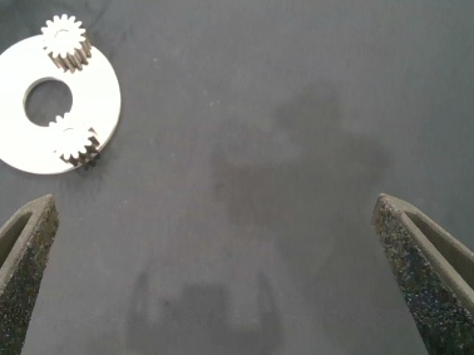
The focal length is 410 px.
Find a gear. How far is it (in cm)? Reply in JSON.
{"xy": [67, 44], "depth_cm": 36.0}
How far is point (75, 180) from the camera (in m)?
0.382
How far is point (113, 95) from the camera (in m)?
0.381
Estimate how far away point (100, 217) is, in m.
0.376
